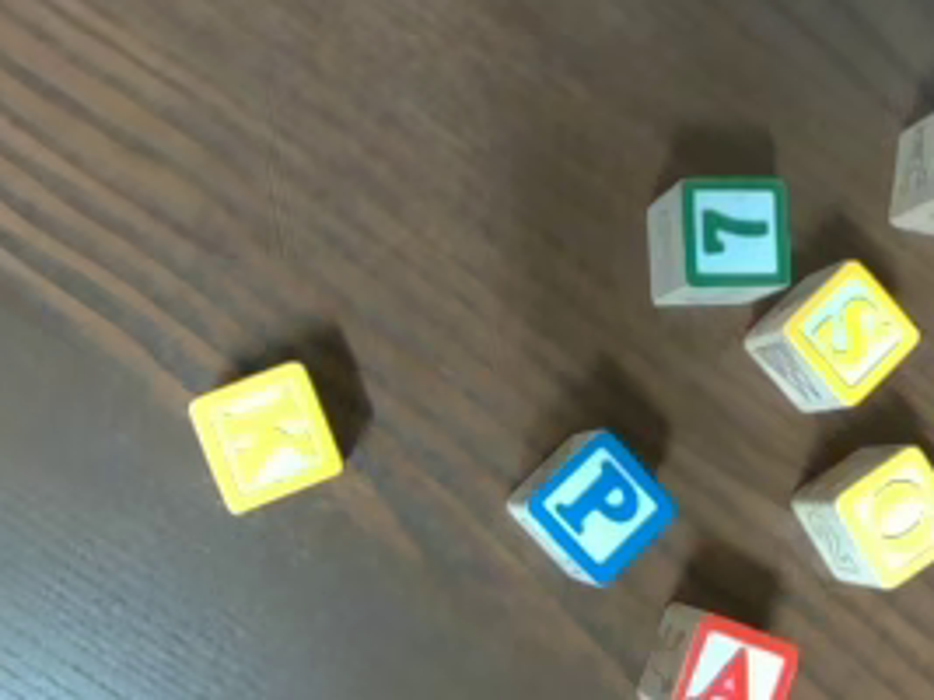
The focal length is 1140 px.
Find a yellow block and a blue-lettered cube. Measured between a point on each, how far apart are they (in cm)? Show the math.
Yellow block: at (260, 421), depth ≈ 28.1 cm
Blue-lettered cube: at (596, 509), depth ≈ 29.5 cm
Offset in the image plane ≈ 8.7 cm
Depth offset = 29.5 - 28.1 = 1.4 cm
Distance = √(offset in the image plane² + depth offset²) = √(8.7² + 1.4²) = 8.8 cm
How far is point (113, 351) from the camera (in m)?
0.306
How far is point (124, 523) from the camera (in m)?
0.304
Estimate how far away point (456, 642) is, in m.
0.318
